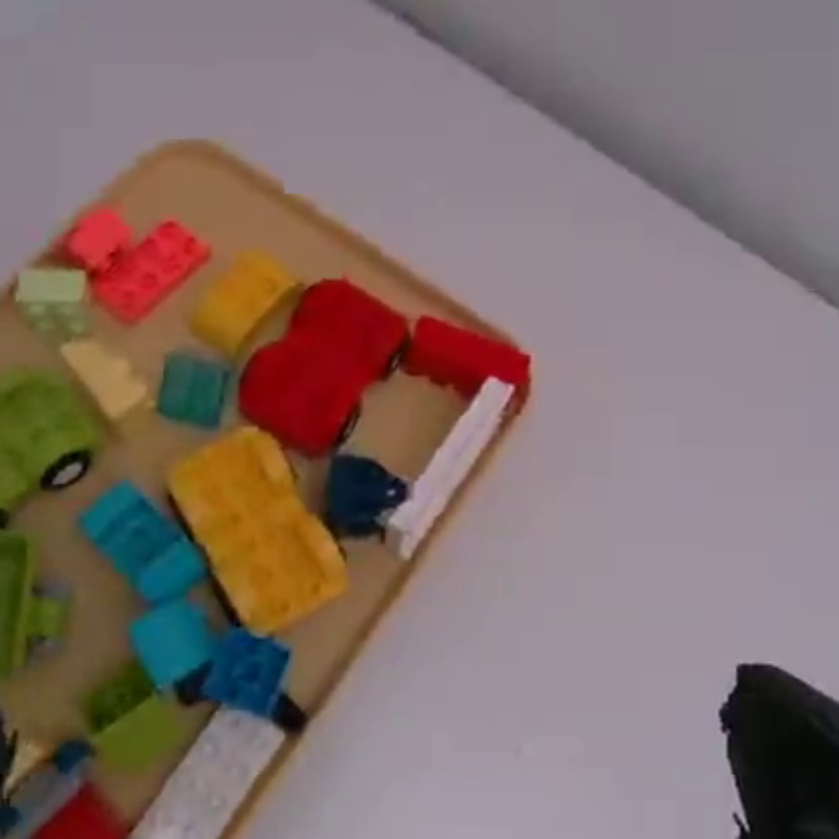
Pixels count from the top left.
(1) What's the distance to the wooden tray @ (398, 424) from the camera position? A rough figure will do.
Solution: 43 cm
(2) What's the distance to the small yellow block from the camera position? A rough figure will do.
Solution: 43 cm
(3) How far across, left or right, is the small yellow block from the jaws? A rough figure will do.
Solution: left by 7 cm
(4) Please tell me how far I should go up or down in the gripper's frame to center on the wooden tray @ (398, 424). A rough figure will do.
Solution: down by 12 cm
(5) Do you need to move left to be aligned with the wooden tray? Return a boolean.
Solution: false
